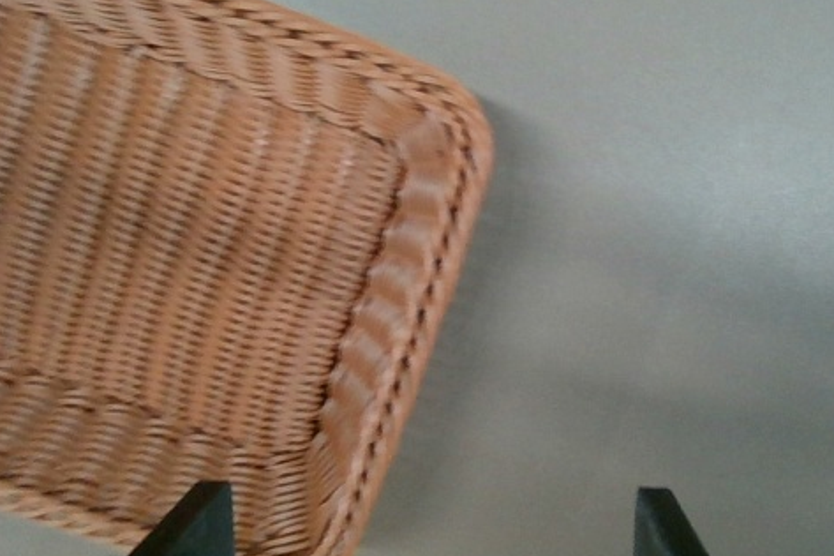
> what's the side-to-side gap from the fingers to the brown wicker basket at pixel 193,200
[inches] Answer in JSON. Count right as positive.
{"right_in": -5.1}
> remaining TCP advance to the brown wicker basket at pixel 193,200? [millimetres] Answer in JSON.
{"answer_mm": 175}
